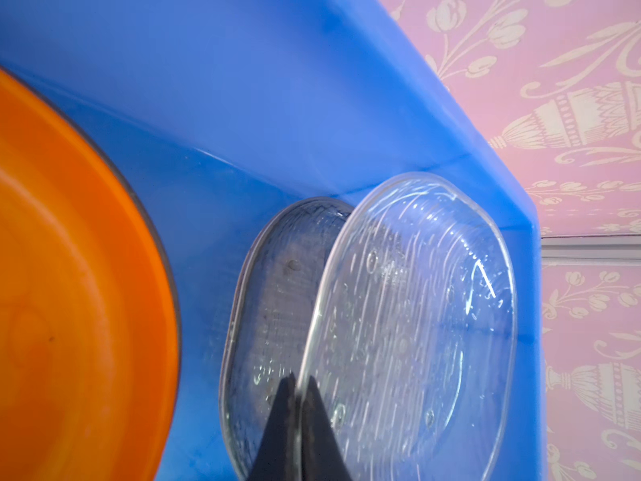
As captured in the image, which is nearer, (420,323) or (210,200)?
(210,200)

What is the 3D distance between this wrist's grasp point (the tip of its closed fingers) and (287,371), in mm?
53

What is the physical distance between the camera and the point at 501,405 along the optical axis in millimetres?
168

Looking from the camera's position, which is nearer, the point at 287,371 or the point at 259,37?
the point at 259,37

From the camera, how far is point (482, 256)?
0.581 ft

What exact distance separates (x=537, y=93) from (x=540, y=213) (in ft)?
0.841

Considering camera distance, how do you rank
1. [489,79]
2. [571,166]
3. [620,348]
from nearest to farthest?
[489,79] → [571,166] → [620,348]

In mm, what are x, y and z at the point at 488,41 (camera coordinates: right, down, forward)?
(122, -137, 206)

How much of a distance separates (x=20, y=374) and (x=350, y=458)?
0.130 metres

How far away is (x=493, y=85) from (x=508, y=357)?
8.01 inches

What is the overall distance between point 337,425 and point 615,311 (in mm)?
561

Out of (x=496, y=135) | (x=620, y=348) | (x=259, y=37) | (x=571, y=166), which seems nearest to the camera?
(x=259, y=37)

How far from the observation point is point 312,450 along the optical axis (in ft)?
0.209

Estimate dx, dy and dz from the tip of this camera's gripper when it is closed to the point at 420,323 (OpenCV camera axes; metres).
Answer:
(0.065, -0.005, 0.067)

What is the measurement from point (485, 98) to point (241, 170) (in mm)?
237

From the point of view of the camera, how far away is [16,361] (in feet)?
0.263

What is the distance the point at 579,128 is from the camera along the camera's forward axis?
0.270 meters

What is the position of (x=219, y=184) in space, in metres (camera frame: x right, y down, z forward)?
(-0.052, -0.027, 0.133)

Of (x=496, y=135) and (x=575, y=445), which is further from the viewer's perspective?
(x=575, y=445)

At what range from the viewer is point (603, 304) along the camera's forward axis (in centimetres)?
46.8

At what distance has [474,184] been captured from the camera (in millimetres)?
144

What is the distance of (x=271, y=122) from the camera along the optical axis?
0.110m

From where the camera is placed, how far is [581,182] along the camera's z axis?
347 mm

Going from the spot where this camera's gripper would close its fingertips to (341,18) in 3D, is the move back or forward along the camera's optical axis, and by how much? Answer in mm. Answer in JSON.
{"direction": "back", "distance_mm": 24}

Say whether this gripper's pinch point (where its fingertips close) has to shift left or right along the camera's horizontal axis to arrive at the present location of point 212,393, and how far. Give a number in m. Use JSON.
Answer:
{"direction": "left", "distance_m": 0.043}

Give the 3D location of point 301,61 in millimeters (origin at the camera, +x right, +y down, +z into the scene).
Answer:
(-6, -52, 83)
